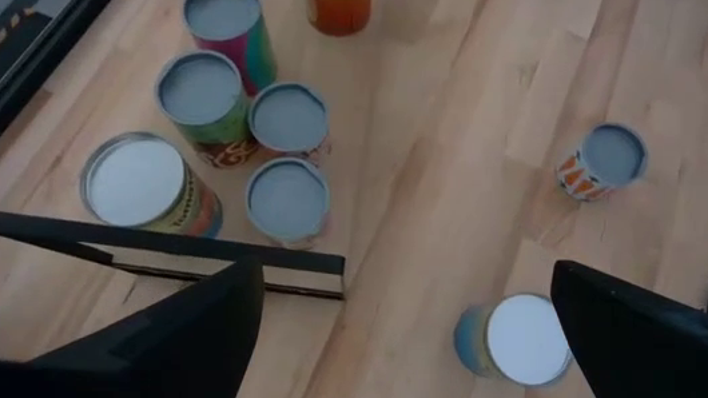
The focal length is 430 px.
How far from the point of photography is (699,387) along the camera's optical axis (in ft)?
0.204

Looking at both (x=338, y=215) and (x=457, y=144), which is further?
(x=457, y=144)

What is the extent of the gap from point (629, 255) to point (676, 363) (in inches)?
16.74

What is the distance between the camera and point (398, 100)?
0.475 meters

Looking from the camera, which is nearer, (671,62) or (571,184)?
(571,184)

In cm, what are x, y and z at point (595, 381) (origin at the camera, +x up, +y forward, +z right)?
(-3.9, 8.8, 5.1)

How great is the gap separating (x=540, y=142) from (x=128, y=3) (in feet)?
1.603

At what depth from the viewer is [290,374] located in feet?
1.251

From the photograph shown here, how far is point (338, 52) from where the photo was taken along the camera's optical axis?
44.1 centimetres

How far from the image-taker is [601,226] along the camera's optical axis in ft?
1.418

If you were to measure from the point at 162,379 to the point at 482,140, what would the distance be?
440 millimetres

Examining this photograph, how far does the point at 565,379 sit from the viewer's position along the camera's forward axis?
38.4 centimetres

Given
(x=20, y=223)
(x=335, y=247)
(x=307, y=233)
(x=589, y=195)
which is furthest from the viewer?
(x=589, y=195)

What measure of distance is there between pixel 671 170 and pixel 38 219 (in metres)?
0.563

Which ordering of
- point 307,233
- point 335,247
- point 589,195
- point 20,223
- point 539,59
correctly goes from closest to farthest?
point 20,223 < point 307,233 < point 335,247 < point 589,195 < point 539,59

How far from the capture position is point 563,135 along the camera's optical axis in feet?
1.528

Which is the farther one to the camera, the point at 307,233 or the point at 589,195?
the point at 589,195

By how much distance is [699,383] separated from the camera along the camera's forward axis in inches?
2.45

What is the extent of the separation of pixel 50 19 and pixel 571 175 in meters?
0.572

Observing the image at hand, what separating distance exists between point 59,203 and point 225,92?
0.226 m

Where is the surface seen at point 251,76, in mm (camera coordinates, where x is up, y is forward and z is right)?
(107, 388, -89)

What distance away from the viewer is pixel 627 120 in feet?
1.551

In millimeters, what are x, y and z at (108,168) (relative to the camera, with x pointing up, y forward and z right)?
(20, 295, -162)
